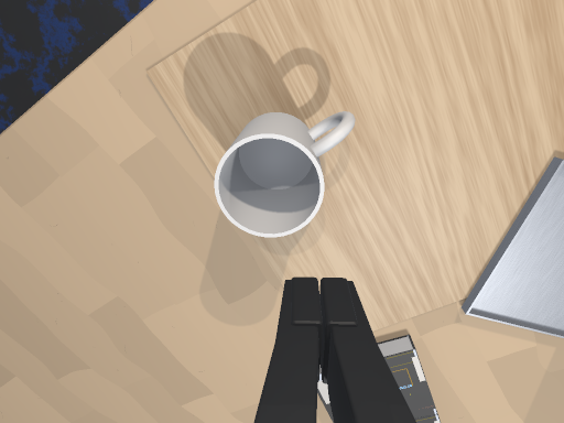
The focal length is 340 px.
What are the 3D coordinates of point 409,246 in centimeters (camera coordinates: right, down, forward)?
(13.4, 3.7, 35.7)

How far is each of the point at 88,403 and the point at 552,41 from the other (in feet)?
2.227

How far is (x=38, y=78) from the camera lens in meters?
0.993

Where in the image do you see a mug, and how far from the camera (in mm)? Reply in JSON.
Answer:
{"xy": [277, 172], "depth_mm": 325}

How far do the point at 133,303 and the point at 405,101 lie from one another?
1.213 ft

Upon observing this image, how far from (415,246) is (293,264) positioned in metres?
0.131

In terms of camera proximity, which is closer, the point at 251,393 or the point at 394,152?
the point at 394,152

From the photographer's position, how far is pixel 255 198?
0.982ft

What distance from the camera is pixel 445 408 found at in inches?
18.14

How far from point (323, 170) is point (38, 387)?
499 mm

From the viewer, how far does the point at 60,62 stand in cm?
97.2

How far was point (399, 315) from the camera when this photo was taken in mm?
395

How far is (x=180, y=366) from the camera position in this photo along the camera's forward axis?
0.448 m

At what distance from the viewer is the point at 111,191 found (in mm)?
348

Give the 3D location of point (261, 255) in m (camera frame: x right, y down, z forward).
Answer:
(-0.022, 0.048, 0.372)

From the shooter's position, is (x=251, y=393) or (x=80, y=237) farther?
(x=251, y=393)

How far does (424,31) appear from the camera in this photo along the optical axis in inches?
10.85
